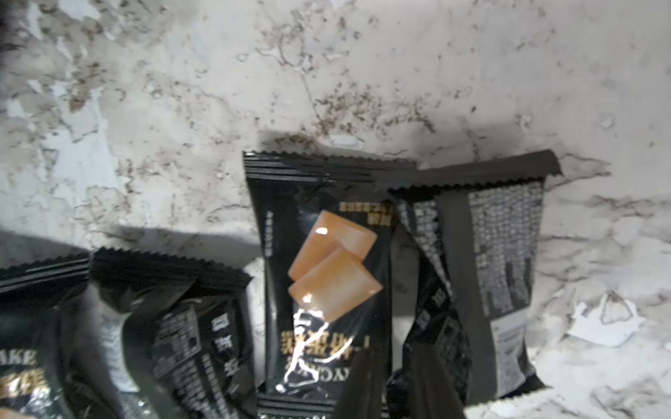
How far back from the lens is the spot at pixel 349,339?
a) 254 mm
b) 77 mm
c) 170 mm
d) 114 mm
d) 114 mm
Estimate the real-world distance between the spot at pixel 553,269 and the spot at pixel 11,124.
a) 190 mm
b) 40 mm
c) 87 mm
a) 190 mm
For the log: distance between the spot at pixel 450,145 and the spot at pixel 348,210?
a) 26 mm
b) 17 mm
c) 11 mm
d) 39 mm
d) 39 mm
